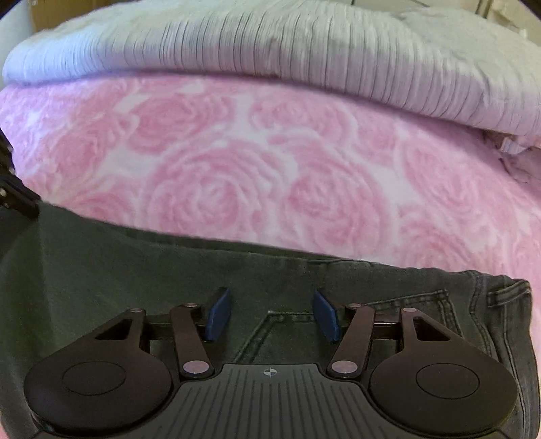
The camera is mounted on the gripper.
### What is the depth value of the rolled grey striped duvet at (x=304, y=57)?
257 mm

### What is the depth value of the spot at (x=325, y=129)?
245 mm

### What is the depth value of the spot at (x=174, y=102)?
260 mm

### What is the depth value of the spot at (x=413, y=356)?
55 mm

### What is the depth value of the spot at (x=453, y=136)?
288 mm

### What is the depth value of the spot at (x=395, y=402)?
41 mm

